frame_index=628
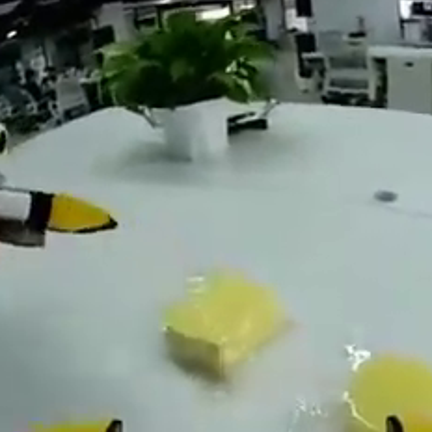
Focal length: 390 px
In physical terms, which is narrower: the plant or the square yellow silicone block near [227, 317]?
square yellow silicone block
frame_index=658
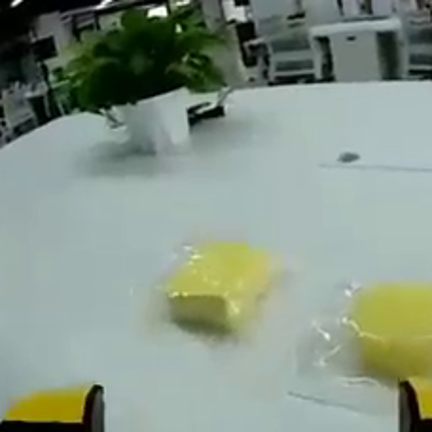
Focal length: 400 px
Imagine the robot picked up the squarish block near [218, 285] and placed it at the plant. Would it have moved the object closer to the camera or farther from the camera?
farther
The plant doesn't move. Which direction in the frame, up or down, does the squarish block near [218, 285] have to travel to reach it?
up
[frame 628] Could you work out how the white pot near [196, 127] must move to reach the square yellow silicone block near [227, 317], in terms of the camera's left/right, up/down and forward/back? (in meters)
0.10 right; 0.32 down; 0.46 back
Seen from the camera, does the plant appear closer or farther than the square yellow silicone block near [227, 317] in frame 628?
farther
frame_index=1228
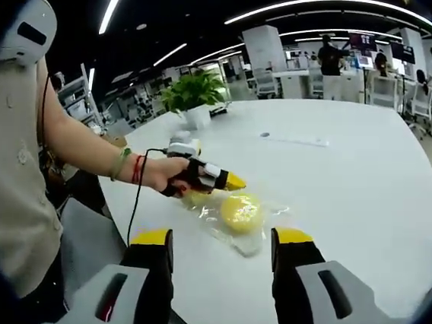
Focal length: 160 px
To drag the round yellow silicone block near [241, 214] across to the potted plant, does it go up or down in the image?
up
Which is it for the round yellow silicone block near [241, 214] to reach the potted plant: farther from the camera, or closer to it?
farther
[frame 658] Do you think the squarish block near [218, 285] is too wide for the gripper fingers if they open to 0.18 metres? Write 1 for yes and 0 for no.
0
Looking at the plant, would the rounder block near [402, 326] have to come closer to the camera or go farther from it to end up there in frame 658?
farther
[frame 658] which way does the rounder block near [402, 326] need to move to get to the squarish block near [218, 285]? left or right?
left
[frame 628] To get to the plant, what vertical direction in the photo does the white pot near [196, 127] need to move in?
up
